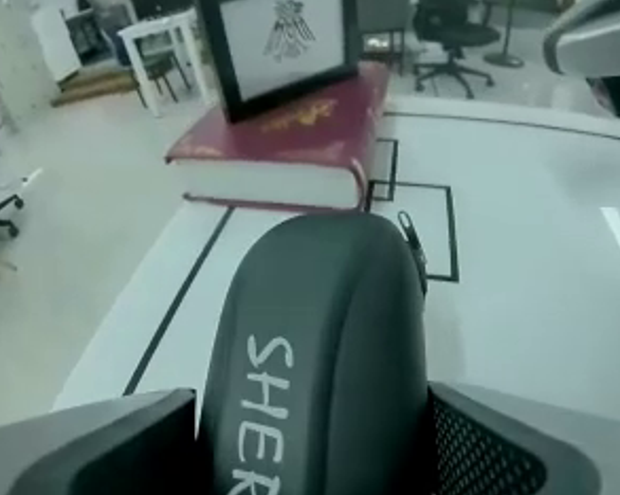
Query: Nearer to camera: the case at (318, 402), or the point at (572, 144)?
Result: The case at (318, 402)
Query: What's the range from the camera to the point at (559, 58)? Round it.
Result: 13 centimetres
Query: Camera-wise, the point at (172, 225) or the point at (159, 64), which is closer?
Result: The point at (172, 225)
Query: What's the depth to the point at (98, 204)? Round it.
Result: 168 centimetres
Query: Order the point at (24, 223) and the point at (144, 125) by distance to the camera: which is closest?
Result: The point at (24, 223)
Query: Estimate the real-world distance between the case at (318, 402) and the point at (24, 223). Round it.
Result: 244 centimetres
